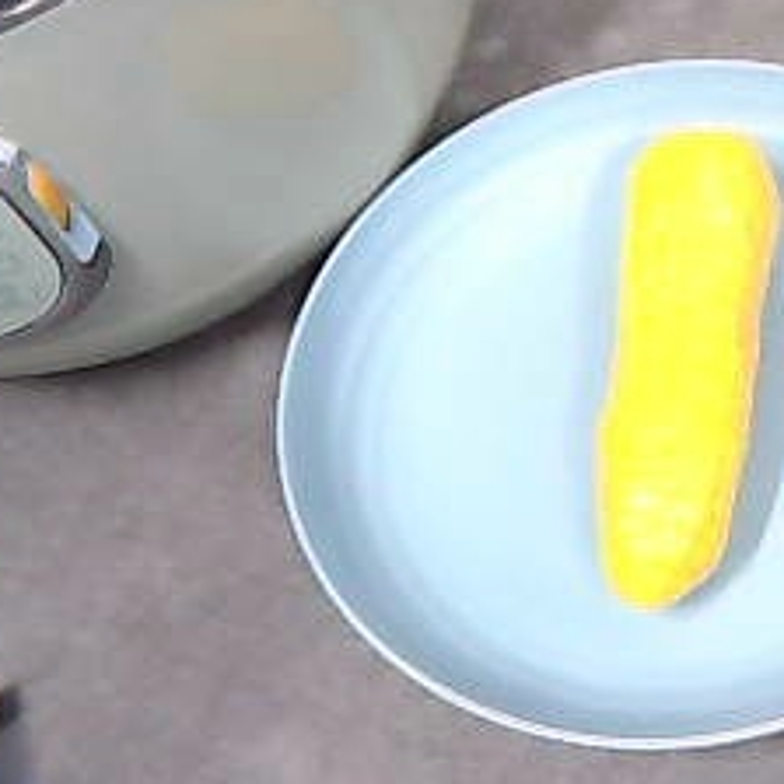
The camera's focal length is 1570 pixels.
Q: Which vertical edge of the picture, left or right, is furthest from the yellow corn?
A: Left
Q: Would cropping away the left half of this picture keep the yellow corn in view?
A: Yes
